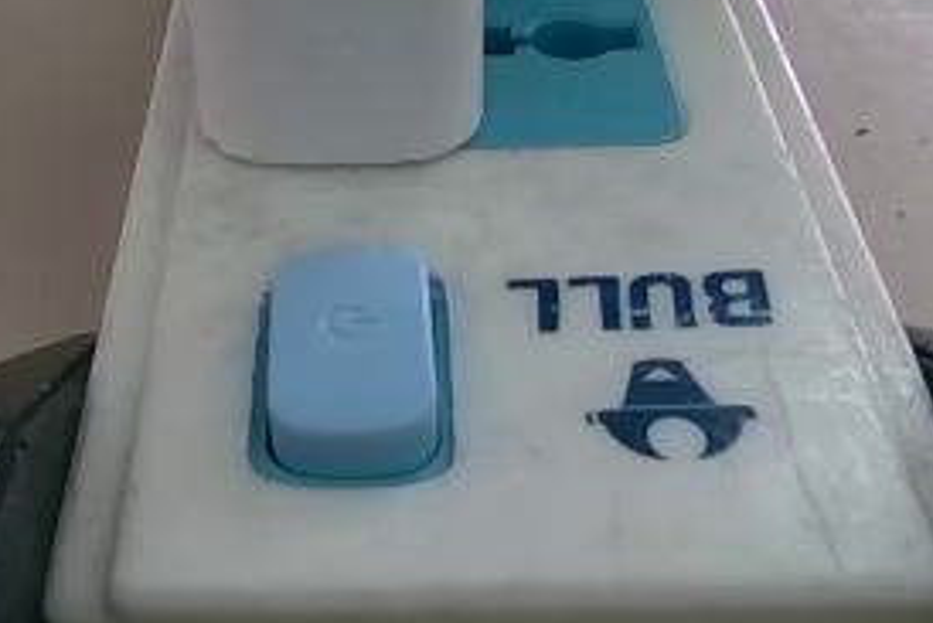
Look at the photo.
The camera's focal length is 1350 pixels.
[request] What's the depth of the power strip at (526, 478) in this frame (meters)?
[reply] About 0.084 meters.
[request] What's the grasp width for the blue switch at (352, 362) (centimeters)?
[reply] About 1.2 centimeters.
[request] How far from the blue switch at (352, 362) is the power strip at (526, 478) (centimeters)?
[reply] About 1.3 centimeters.
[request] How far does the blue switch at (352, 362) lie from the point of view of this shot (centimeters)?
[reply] About 8.7 centimeters.
